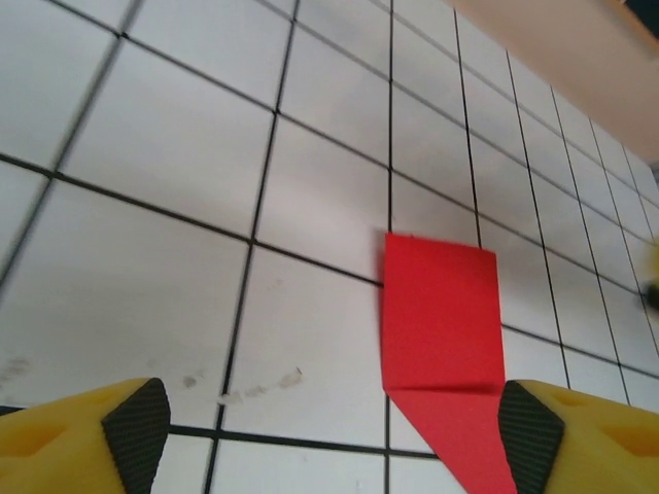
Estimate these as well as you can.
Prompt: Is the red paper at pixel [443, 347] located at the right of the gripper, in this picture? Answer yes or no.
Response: yes

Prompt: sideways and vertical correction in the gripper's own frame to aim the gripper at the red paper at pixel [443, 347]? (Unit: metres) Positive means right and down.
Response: [0.076, 0.109]

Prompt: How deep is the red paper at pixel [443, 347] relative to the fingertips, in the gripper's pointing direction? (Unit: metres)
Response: 0.148

